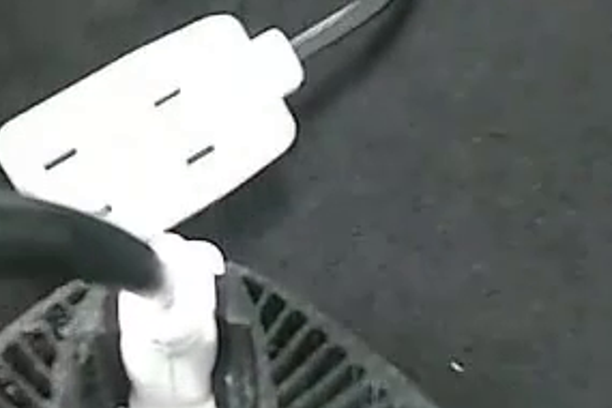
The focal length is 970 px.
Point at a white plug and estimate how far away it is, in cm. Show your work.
Location: (166, 327)
Edges: (120, 336), (217, 337)
Apparent span = sqrt((217 - 120)**2 + (337 - 336)**2) = 97 px
Physical span ~ 1.2 cm
Distance from the camera = focal length * physical span / apparent span = 970 * 1.2 / 97 = 12.0 cm
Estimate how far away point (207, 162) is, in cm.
17.6
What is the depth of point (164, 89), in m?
0.178
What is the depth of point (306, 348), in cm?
11.6
